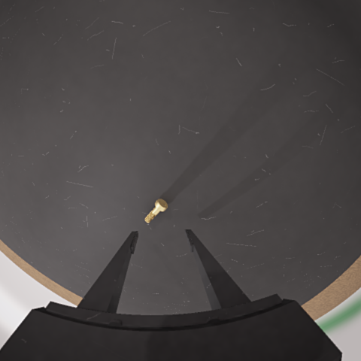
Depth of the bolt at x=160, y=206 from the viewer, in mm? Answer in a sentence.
It's 147 millimeters away.
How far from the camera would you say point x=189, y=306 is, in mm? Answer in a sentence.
The camera is 258 millimeters from point x=189, y=306.
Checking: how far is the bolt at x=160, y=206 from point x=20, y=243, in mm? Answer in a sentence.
They're about 416 millimeters apart.
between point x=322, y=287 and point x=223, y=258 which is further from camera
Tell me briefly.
Point x=322, y=287, I'd say.
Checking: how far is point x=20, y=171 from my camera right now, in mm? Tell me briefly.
Around 166 millimeters.
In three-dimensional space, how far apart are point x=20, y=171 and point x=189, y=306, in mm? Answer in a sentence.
My estimate is 359 millimeters.
